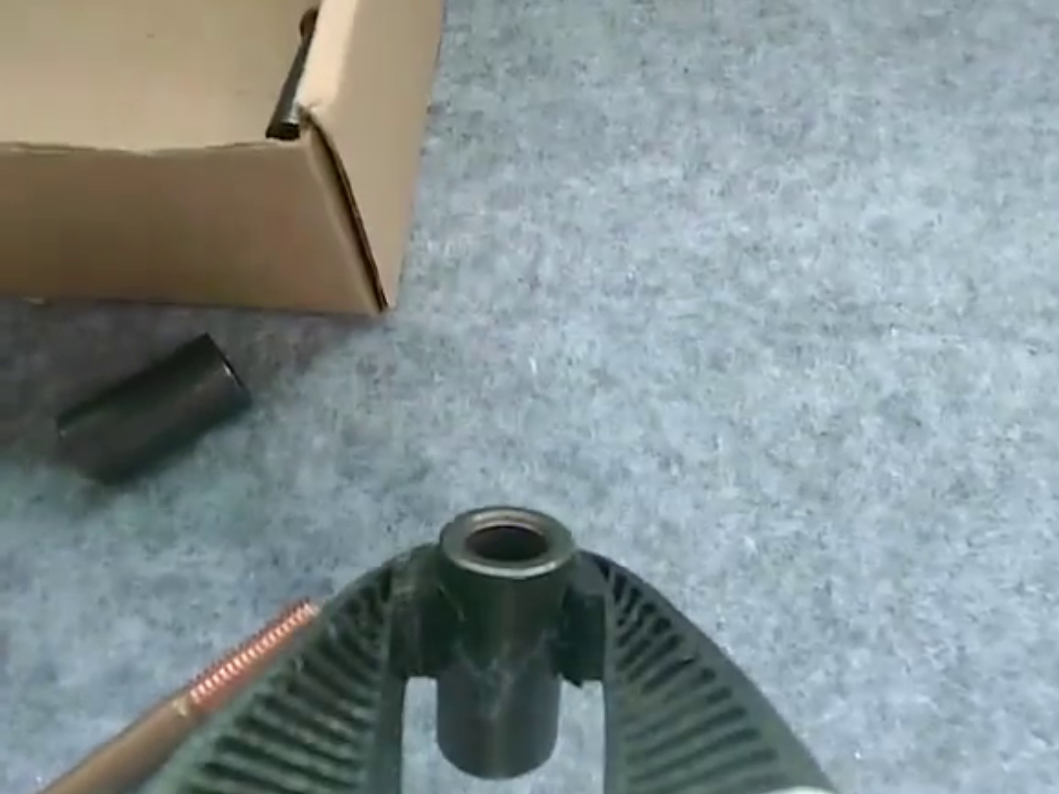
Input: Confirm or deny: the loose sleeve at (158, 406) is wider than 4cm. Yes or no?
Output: no
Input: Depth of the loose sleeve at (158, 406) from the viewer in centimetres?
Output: 17.1cm
